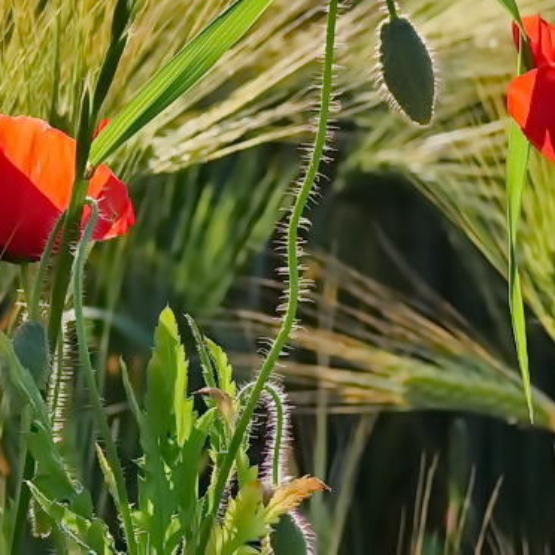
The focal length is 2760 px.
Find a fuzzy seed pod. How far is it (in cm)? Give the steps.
Pixel: (408, 70)
Opposite edges: (393, 18), (422, 124)
Apparent size = √((422 - 393)² + (124 - 18)²) = 110 px
Physical size ≈ 2.3 cm
Distance from the camera = focal length × physical size / apparent size = 2760 × 2.3 / 110 = 57.7 cm
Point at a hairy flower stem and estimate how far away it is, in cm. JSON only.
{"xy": [297, 217], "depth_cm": 55.9}
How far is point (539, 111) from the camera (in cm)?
61.9
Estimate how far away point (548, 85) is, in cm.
61.8
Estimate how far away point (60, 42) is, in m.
0.750
